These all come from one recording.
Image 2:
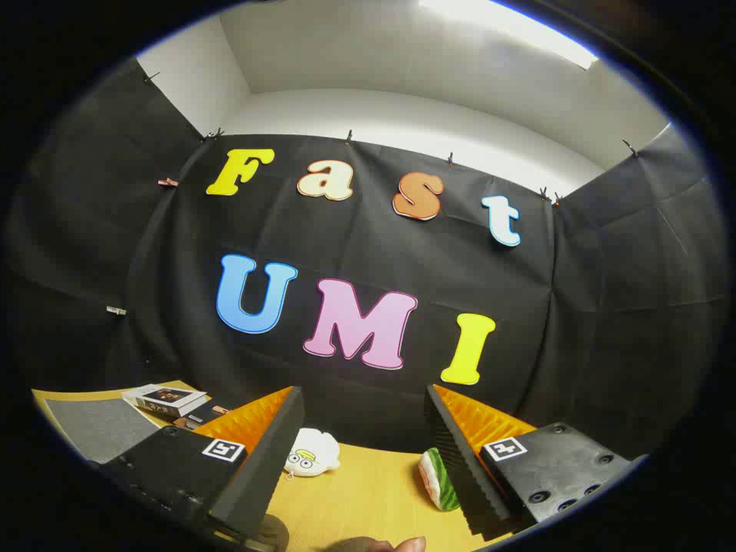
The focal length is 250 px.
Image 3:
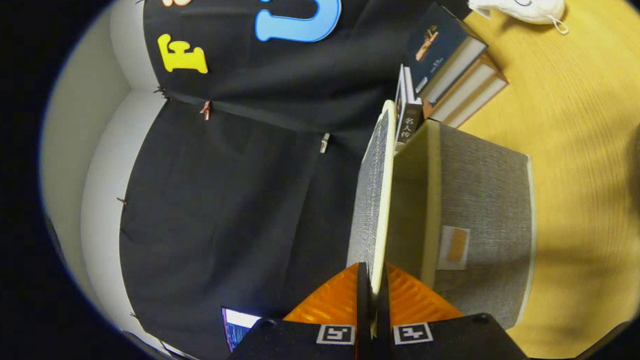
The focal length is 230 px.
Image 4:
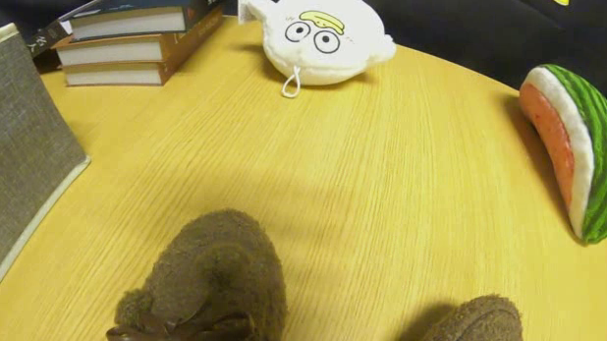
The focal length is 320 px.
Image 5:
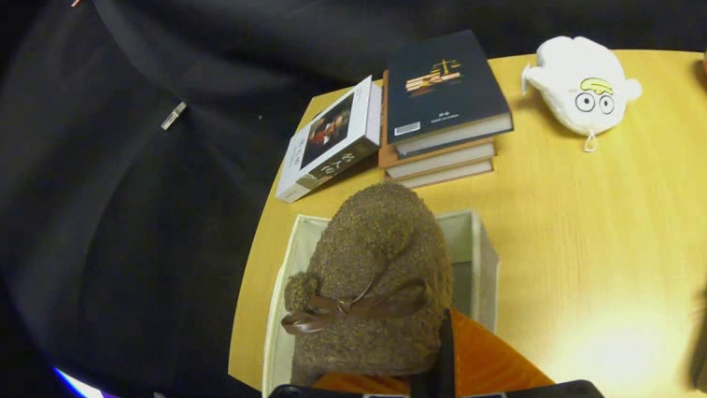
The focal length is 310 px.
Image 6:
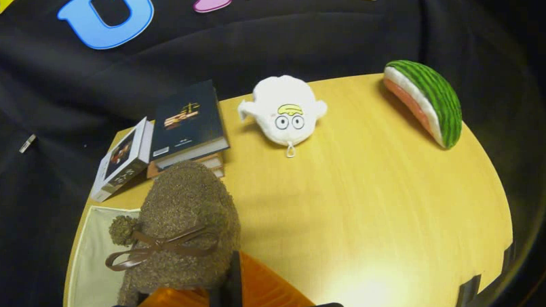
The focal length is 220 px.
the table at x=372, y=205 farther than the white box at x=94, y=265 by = 6.4 inches
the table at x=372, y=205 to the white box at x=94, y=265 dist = 19.6 inches
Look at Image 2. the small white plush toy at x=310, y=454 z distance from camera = 17.1 inches
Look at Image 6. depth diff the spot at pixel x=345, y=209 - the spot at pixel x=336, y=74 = -15.5 inches
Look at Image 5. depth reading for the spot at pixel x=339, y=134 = 19.2 inches
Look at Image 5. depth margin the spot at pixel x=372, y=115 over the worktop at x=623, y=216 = 7.1 inches
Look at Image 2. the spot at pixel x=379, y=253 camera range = 35.9 inches
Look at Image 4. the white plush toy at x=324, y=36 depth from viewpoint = 12.9 inches
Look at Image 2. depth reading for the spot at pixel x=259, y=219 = 36.5 inches
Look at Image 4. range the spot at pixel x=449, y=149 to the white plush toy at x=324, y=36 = 7.5 inches
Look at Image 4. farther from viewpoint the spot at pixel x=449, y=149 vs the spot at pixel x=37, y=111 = the spot at pixel x=449, y=149
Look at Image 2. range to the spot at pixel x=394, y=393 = 31.0 inches
